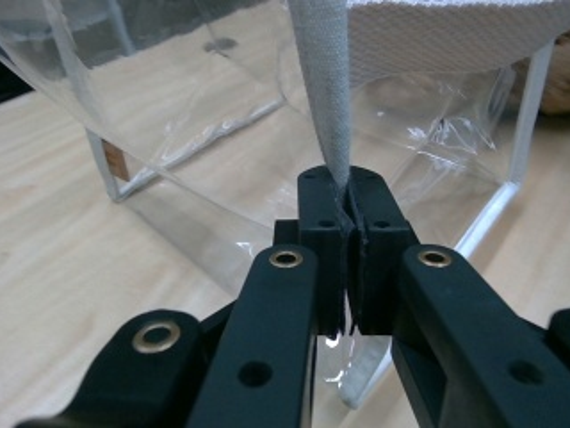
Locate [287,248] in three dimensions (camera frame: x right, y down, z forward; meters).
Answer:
(0.001, 0.007, 0.081)

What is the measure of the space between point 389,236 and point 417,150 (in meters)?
0.277

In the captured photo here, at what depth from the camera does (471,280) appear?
70 mm

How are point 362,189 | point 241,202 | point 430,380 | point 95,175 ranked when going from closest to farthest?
1. point 430,380
2. point 362,189
3. point 241,202
4. point 95,175

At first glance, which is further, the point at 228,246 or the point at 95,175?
the point at 95,175

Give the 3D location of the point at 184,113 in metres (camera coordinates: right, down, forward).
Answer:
(-0.104, -0.105, 0.413)

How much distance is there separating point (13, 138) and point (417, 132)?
39.8 centimetres

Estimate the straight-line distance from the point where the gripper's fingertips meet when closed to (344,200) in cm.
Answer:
0.4

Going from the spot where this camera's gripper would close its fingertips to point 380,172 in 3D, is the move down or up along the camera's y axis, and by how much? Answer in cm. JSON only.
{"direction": "up", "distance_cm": 3.1}

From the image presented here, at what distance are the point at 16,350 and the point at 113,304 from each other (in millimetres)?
55

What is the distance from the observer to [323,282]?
8.7 cm

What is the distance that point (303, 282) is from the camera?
0.234 feet

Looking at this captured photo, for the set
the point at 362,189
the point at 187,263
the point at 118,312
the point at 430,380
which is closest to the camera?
the point at 430,380

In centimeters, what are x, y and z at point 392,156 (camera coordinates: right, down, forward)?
(9.5, -5.1, 33.3)

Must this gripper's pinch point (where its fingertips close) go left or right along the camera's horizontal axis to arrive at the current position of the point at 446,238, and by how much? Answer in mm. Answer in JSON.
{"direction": "right", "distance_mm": 100}

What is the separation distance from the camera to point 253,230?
285 mm

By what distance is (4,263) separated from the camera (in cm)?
28.4

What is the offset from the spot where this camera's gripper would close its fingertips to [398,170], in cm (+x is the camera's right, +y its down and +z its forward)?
(8.2, -3.2, 21.2)

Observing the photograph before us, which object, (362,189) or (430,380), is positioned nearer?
(430,380)

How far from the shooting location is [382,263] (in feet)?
0.276

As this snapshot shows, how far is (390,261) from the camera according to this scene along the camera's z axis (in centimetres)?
8.4

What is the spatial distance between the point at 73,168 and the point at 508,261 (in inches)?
14.30

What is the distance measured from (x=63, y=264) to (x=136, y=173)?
96 mm

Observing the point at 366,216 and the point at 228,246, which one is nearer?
the point at 366,216

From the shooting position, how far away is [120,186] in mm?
325

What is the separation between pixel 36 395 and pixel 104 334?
0.136 ft

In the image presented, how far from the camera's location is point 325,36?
0.089 m
